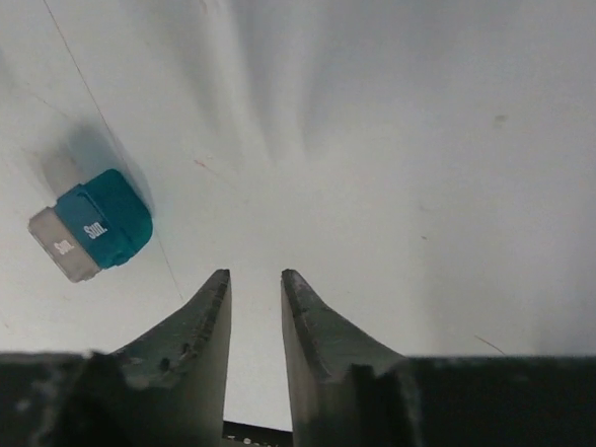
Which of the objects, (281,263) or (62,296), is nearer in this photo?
(281,263)

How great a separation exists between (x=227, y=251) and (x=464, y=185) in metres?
0.105

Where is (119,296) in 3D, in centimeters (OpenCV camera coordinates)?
(-10.6, 4.3, 24.8)

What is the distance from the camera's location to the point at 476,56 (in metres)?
0.132

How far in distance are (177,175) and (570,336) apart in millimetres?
167

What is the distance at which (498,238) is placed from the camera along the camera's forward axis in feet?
0.523

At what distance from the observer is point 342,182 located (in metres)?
0.167

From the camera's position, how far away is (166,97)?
0.171 meters

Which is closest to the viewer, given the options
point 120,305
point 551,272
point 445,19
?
point 445,19

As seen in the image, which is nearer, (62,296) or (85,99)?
(85,99)

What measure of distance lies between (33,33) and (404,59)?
152mm

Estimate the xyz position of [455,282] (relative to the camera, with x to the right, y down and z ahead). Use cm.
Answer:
(6.0, 2.3, 17.3)

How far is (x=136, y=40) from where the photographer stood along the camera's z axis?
0.162m

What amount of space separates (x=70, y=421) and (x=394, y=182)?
0.140 meters

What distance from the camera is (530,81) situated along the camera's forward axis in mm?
132

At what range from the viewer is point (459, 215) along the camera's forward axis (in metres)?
0.159

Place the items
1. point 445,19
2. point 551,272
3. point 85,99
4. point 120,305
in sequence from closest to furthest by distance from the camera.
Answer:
1. point 445,19
2. point 551,272
3. point 85,99
4. point 120,305

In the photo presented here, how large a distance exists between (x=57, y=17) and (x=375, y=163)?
0.139 m

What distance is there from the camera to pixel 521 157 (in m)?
0.143

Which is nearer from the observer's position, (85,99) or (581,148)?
(581,148)

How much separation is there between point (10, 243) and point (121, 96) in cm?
14.8

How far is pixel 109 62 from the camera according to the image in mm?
170

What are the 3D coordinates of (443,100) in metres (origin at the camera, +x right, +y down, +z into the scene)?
(0.045, -0.038, 0.141)
